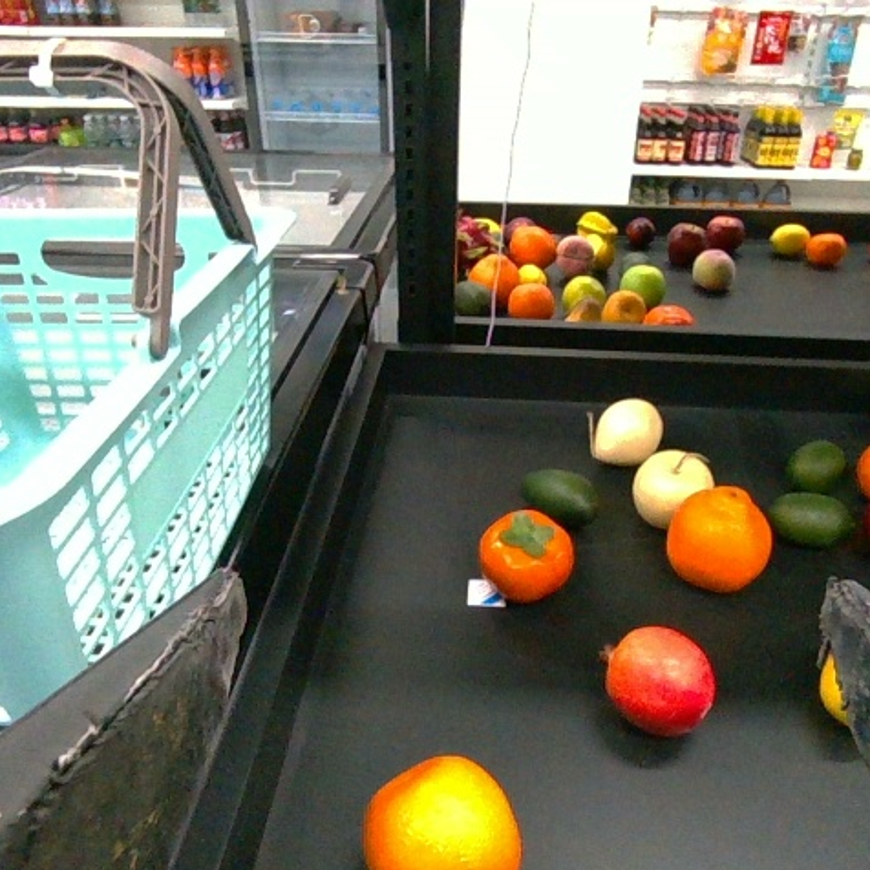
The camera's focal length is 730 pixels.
I need the width of the red fruit near (660, 680).
Options: 0.125 m | 0.079 m
Answer: 0.079 m
Range to the teal basket near (68, 470)?
Options: 0.275 m | 0.071 m | 0.140 m
Answer: 0.275 m
Depth comparison between the large orange near (441, 821) and the red fruit near (660, 680): which is farther?
Options: the red fruit | the large orange
Answer: the red fruit
